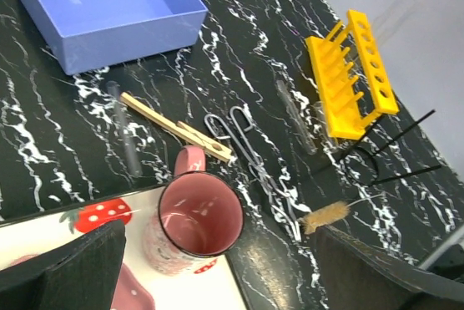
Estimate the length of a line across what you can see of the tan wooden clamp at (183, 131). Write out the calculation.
Actual span ~ 18.0 cm
Edges: (120, 98), (231, 157)
Apparent span = sqrt((231 - 120)**2 + (157 - 98)**2) = 126 px
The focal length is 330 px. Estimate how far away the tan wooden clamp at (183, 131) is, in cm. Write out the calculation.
Depth = focal length * actual span / apparent span = 330 * 18.0 / 126 = 47.1 cm
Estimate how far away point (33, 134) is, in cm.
40.5
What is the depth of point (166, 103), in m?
0.494
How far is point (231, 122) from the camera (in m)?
0.522
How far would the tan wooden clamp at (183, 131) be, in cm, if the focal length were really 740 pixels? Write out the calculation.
Depth = focal length * actual span / apparent span = 740 * 18.0 / 126 = 105.7 cm
